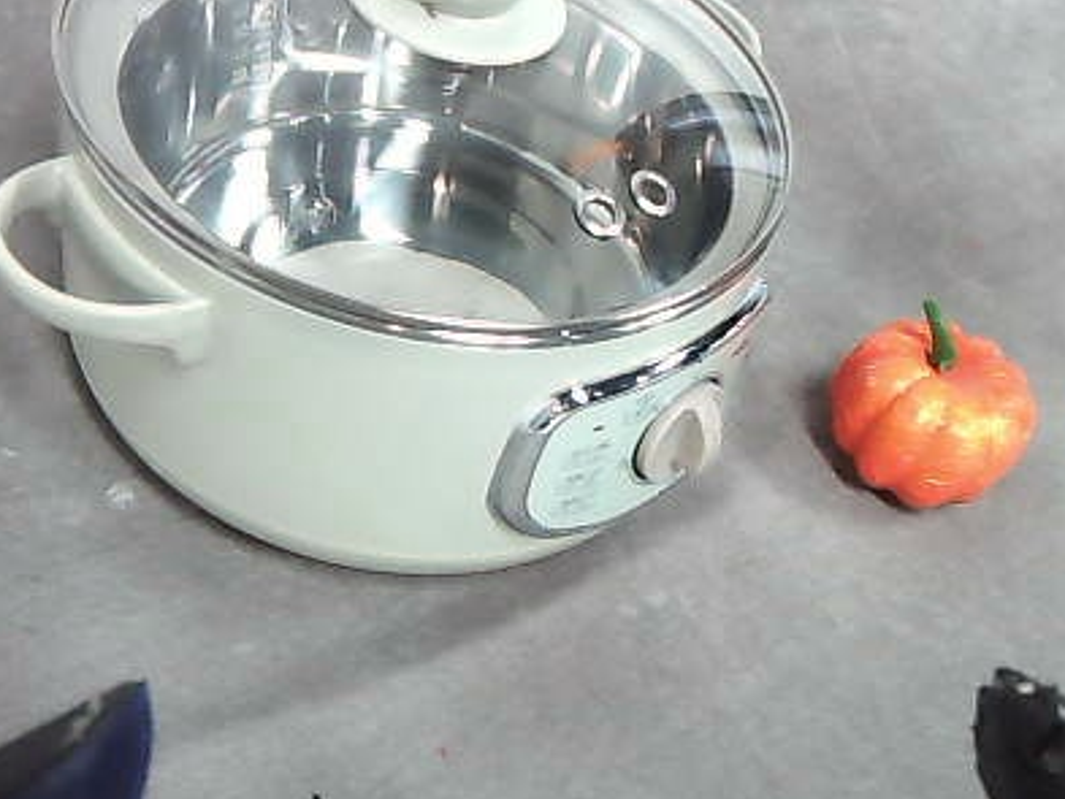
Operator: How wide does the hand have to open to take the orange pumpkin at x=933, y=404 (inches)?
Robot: Width-wise, the orange pumpkin at x=933, y=404 comes in at 3.1 inches.
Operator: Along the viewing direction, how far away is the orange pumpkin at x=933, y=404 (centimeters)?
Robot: The range from the camera to the orange pumpkin at x=933, y=404 is 49.6 centimeters.
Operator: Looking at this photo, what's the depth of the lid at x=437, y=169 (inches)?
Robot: From where the picture was taken, the lid at x=437, y=169 is about 20.1 inches away.
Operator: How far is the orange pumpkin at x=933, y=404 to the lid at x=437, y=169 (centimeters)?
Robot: Going straight from the orange pumpkin at x=933, y=404 to the lid at x=437, y=169 covers 22.5 centimeters.
